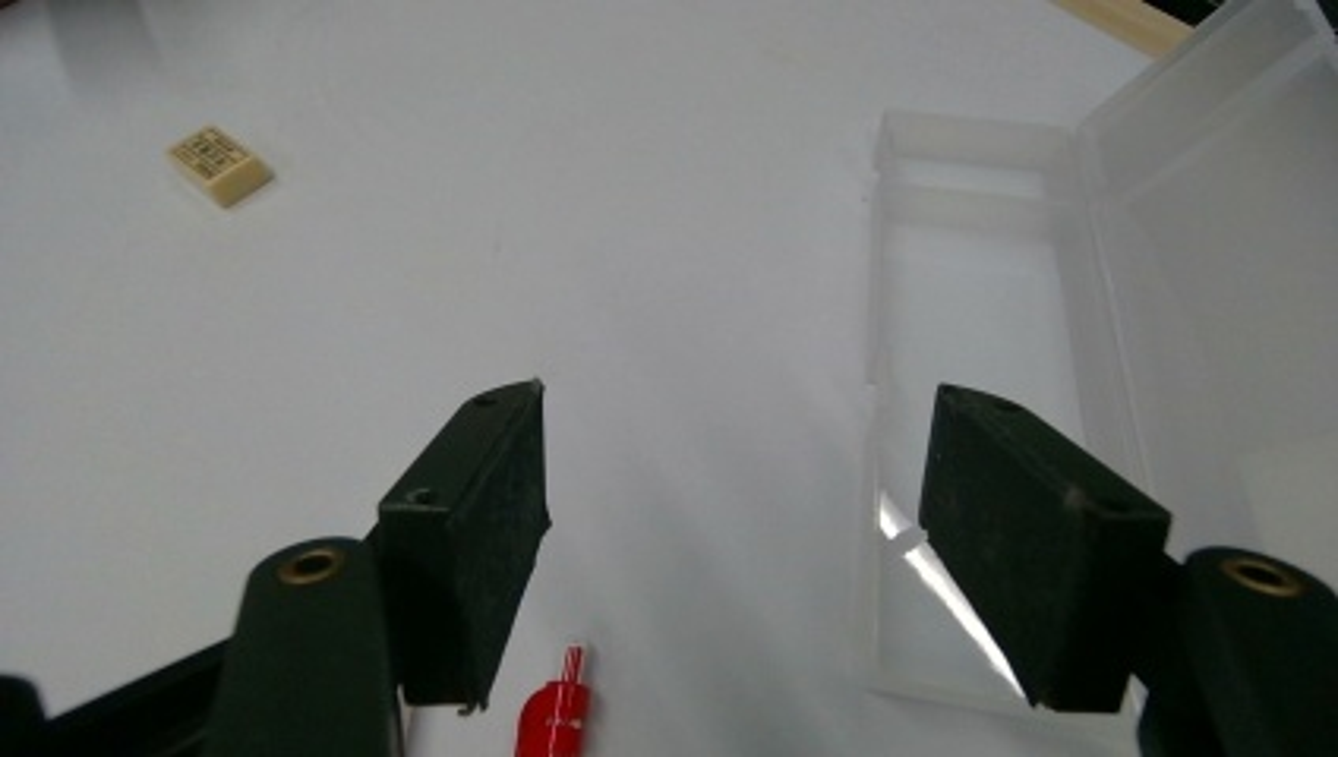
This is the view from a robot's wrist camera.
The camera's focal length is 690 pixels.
max dimension of the small cream eraser located at [206, 156] (millimetres): 36
the small cream eraser located at [206, 156] grip opening (millimetres): 24
